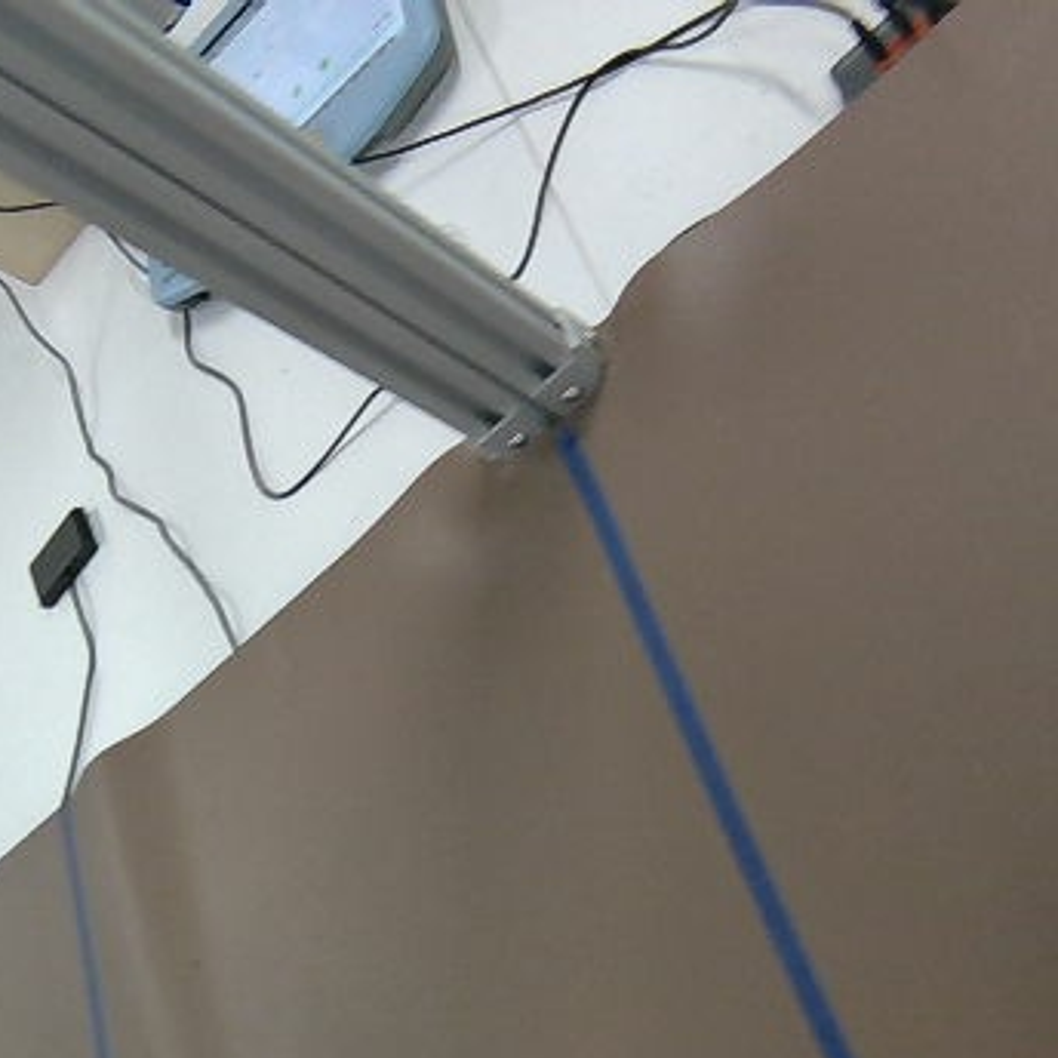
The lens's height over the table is 19.1in.
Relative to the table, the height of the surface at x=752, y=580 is 0.0in.
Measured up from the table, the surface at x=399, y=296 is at 4.7in.
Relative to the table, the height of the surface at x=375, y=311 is 4.9in.
